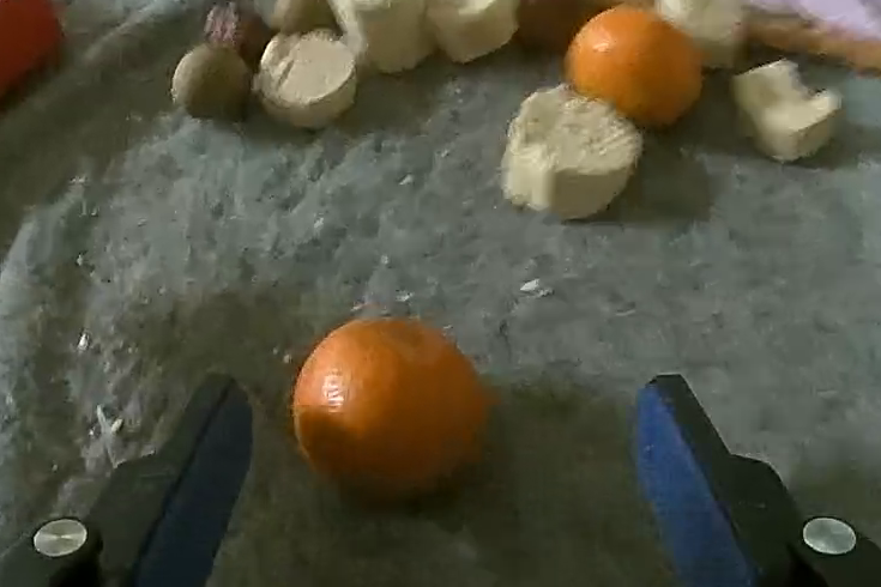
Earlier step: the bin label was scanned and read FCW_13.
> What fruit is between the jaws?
Orange
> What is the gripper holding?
The gripper isn't holding anything; its jaws are open.
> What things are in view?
Oranges, pale cream-coloured chunks, a small round brownish object, a red object at the edge and the gripper's jaws on a grey surface.
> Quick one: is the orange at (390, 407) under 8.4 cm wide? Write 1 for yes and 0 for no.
1
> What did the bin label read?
It read FCW_13.
